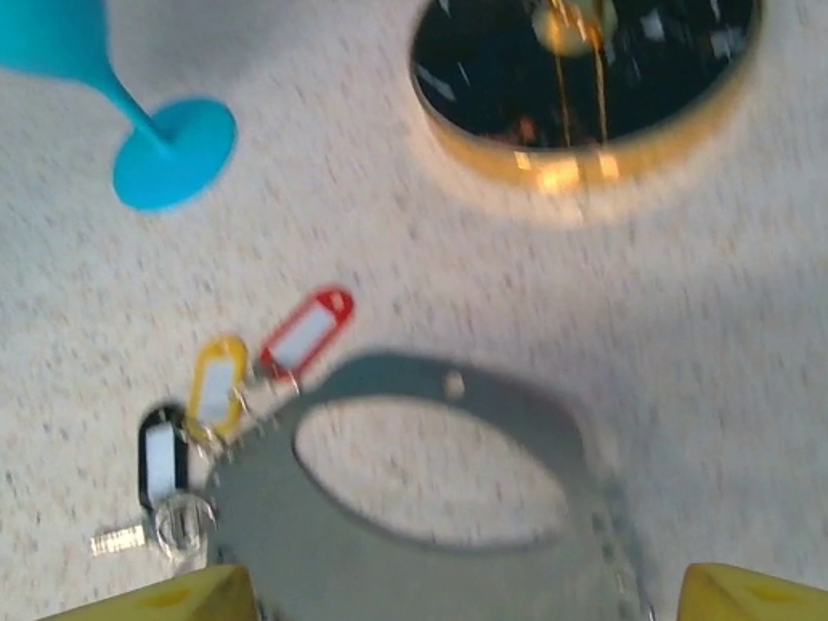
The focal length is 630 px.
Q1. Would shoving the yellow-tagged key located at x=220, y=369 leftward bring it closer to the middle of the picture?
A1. no

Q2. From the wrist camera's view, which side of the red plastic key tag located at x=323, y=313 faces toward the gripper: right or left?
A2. right

